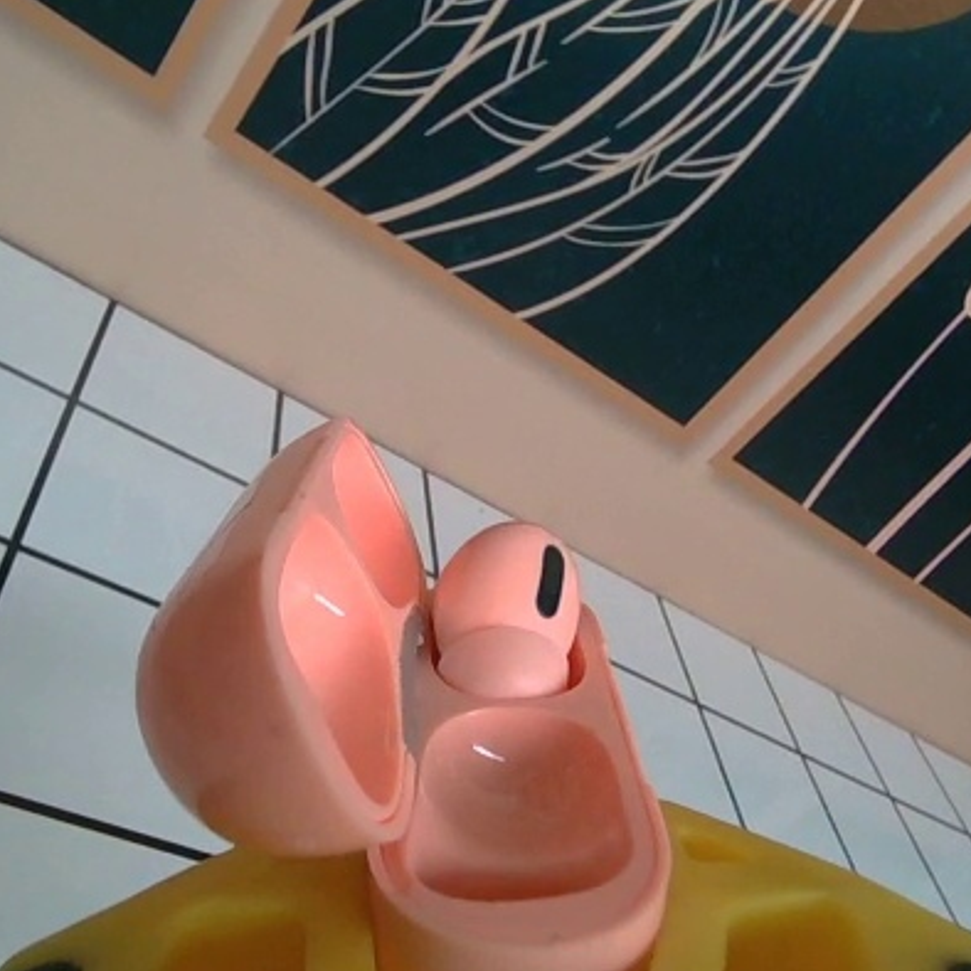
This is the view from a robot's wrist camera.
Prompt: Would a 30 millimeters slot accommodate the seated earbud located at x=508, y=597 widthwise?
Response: Yes.

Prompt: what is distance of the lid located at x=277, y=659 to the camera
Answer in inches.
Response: 2.5 inches from the camera.

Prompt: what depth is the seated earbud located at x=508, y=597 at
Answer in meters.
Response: Looks like 0.093 meters.

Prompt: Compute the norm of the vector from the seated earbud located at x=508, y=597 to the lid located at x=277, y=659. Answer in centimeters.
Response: I get 3.5 centimeters.

